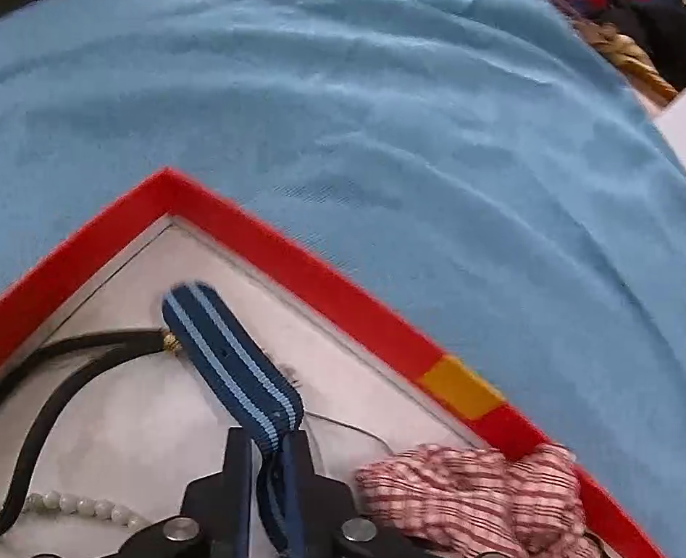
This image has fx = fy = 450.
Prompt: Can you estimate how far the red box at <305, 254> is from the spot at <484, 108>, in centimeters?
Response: approx. 20.2 cm

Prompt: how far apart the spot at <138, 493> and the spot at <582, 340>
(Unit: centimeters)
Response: approx. 20.2 cm

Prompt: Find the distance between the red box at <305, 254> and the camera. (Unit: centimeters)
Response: approx. 13.7 cm

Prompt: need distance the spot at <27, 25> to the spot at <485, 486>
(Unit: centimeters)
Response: approx. 35.4 cm

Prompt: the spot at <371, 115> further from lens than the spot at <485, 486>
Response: yes

